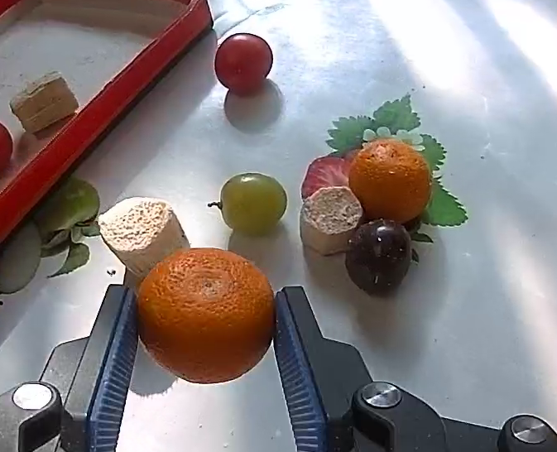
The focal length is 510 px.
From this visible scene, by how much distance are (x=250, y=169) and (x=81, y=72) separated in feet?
0.496

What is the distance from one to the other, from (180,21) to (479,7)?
0.646 ft

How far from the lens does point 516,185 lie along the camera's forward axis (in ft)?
0.716

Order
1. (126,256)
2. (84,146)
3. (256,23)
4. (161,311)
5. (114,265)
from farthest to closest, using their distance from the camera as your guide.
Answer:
(256,23) > (84,146) > (114,265) > (126,256) > (161,311)

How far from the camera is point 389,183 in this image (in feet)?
0.647

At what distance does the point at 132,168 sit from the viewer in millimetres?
254

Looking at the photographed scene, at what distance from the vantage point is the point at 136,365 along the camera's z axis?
0.191m

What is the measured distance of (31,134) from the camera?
10.95 inches

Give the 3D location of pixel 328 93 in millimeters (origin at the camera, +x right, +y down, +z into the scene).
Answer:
(28, -71, 268)

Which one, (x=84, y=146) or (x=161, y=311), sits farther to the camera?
(x=84, y=146)

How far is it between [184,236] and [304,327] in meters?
0.115

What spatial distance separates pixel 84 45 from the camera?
32.7 cm

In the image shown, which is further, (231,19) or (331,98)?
(231,19)

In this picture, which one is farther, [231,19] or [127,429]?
[231,19]

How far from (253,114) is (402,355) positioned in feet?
0.486

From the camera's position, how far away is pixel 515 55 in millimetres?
268

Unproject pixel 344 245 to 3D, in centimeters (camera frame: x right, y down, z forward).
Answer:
(2.7, 0.8, 20.6)

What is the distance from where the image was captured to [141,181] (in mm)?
247

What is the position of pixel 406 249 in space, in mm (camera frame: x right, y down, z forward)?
(48, 9, 185)

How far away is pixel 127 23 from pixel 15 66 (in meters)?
0.091

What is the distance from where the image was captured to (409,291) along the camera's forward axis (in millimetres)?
197

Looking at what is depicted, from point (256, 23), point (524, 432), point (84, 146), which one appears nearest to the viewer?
point (524, 432)
